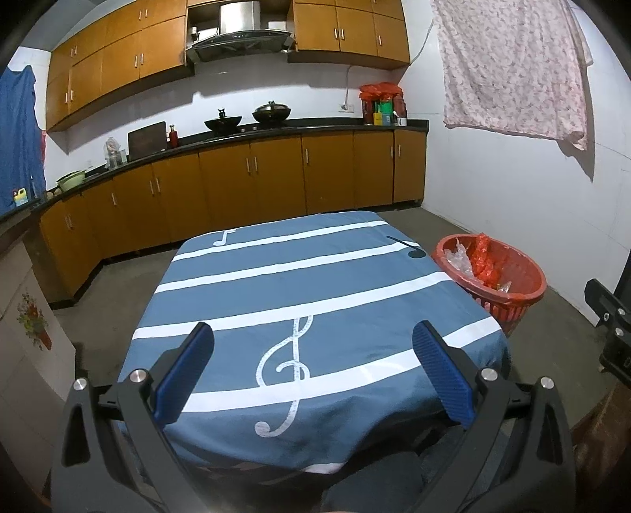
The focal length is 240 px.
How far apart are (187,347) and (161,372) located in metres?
0.018

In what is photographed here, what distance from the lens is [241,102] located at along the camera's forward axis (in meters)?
1.793

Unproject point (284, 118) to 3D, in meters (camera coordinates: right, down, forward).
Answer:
(-0.244, -1.127, 1.729)

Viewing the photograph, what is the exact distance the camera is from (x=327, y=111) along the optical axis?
2045mm

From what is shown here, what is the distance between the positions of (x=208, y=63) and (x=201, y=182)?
1.234 m

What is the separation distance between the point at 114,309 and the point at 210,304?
1.329 metres

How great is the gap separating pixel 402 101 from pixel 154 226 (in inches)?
99.19

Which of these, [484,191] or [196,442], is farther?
[484,191]

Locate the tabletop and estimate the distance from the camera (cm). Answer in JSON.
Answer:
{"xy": [315, 284], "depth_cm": 40.3}

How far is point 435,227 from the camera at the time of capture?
177.7cm

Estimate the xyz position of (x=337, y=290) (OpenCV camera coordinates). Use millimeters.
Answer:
(36, 51, 384)

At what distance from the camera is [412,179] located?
6.580 feet

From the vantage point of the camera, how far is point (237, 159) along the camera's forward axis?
1560mm

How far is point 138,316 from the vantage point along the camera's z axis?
1058 millimetres

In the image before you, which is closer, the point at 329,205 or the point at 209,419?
the point at 209,419

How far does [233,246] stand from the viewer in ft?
1.812

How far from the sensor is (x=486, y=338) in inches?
10.01

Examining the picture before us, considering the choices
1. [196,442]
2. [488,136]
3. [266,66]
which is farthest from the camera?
[266,66]
